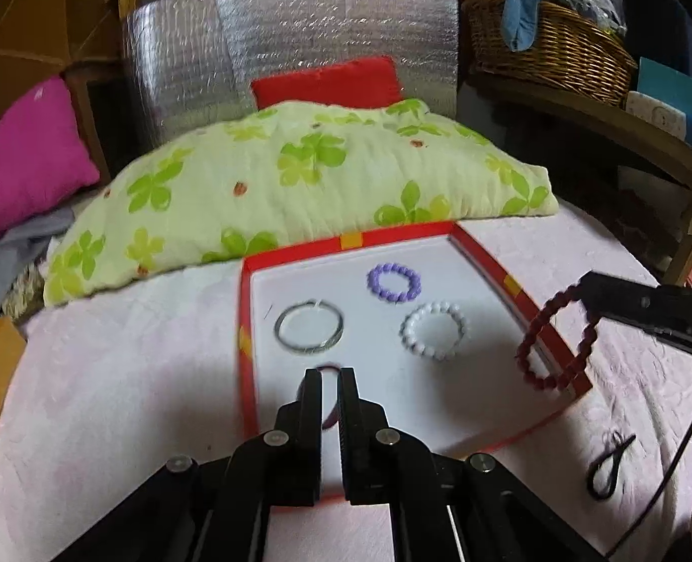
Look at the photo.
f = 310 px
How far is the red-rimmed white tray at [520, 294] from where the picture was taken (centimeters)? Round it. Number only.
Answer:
28
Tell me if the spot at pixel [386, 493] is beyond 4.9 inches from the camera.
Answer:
Nope.
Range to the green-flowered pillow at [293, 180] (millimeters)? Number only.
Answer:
379
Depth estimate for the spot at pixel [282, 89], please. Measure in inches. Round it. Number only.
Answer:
29
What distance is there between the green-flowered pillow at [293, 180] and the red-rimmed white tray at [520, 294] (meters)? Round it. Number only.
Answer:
0.30
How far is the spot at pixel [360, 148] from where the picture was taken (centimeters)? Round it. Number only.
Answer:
40
